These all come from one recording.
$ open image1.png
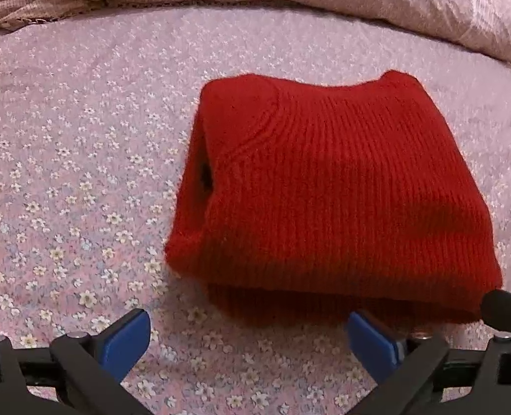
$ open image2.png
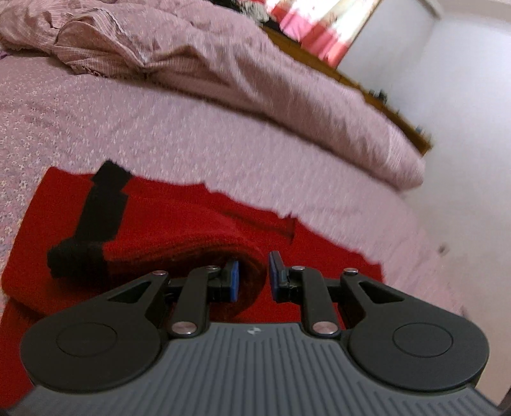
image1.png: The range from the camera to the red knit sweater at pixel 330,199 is 7.6 in.
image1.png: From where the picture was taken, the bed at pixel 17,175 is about 10.6 in away.
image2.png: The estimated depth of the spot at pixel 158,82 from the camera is 19.7 in.
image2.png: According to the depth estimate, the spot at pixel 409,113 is 77.8 in from the camera.
